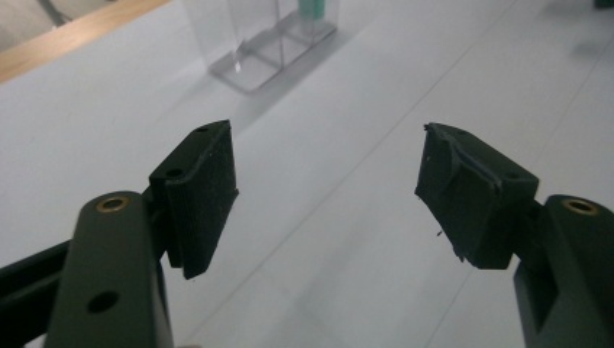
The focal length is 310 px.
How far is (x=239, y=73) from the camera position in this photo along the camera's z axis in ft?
0.863

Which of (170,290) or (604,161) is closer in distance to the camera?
(170,290)

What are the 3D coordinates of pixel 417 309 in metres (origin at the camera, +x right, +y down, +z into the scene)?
(0.060, 0.072, 0.166)

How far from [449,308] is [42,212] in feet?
0.856

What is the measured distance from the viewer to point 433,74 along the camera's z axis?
0.265m

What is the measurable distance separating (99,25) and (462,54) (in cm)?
40.5

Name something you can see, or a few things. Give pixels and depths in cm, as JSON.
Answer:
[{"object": "box", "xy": [249, 44], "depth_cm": 23.5}]

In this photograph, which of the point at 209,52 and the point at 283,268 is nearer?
the point at 283,268

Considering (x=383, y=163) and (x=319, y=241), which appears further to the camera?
(x=383, y=163)

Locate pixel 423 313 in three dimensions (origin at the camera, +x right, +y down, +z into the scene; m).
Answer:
(0.062, 0.074, 0.165)

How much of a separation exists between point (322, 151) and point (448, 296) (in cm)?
11.9

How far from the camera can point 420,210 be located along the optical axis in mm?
198

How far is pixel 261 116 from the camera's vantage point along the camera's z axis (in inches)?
9.81

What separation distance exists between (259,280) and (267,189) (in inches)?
2.36

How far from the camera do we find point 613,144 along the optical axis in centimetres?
22.0

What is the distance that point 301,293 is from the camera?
175 mm

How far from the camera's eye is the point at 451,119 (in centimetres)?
23.6

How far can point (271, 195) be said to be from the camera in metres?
0.209
